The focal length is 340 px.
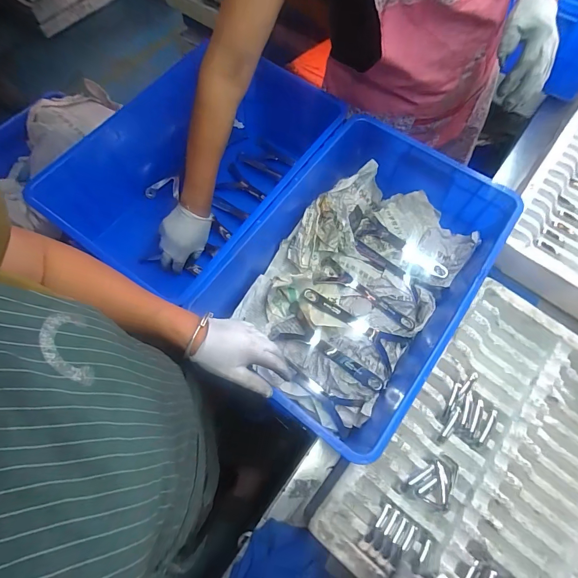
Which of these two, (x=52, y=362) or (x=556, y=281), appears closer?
(x=52, y=362)

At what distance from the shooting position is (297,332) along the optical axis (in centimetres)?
63.3

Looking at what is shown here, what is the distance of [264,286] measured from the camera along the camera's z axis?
0.67 metres

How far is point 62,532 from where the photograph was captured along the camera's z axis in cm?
20.3

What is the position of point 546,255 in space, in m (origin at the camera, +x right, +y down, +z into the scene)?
(0.539, -0.071, 0.720)

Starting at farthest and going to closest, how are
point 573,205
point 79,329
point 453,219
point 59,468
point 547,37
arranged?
point 573,205, point 453,219, point 547,37, point 79,329, point 59,468

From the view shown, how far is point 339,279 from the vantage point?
26.29 inches

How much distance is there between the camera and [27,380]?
22.3cm

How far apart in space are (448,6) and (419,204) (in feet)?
1.05

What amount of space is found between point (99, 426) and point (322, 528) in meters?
0.41

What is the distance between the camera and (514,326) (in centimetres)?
65.4

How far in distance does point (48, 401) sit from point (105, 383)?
0.05m

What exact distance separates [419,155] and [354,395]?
459 millimetres

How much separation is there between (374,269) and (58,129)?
2.694 ft

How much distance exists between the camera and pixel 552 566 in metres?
0.53

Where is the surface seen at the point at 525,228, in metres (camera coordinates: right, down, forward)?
(0.497, -0.128, 0.723)

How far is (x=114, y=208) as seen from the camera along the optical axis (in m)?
0.76

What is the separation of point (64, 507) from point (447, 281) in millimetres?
665

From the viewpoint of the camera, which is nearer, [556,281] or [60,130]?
[556,281]

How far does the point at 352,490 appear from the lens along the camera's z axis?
0.54m

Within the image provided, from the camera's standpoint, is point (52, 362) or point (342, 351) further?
point (342, 351)

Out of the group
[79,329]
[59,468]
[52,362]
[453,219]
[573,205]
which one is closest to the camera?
[59,468]

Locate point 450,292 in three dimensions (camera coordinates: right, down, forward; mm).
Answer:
(316, 6, 673)
